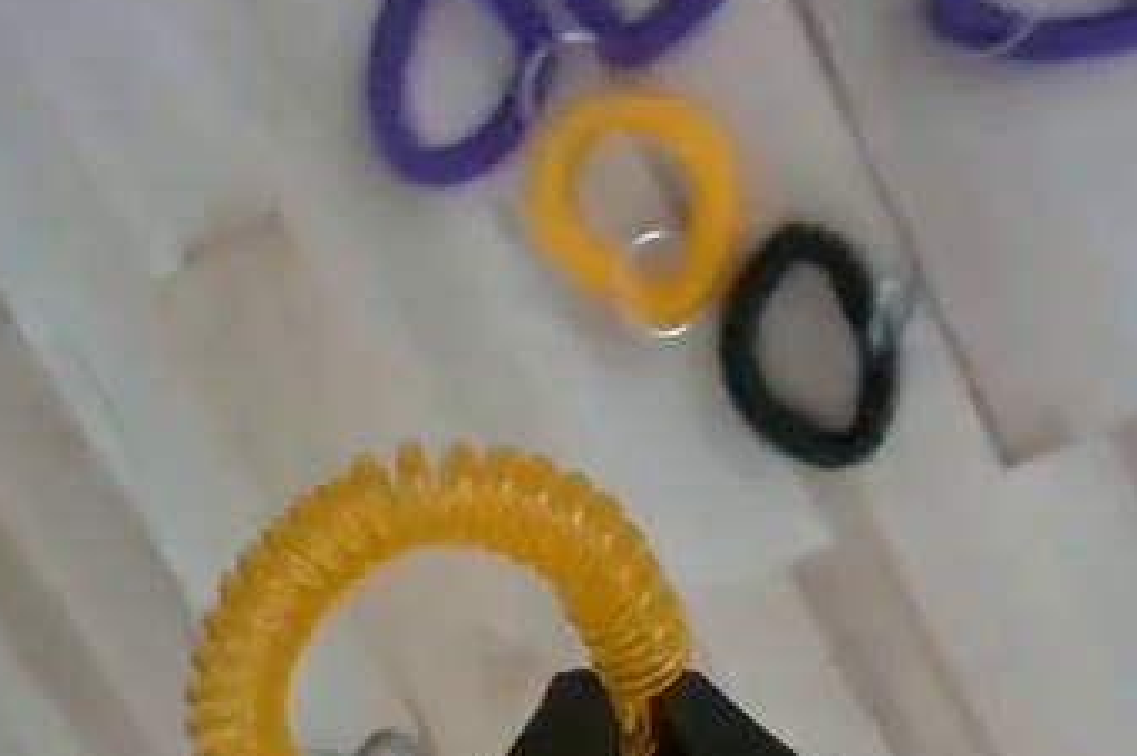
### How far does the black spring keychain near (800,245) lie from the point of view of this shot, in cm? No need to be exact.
Roughly 25 cm from the viewpoint.

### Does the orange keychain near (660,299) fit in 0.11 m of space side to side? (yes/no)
yes

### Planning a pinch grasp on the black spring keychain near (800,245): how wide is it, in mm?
Around 41 mm across.

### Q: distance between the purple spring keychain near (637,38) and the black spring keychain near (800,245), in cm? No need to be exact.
Roughly 6 cm in a straight line.

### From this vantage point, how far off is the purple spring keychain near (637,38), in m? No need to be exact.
It's about 0.24 m away.

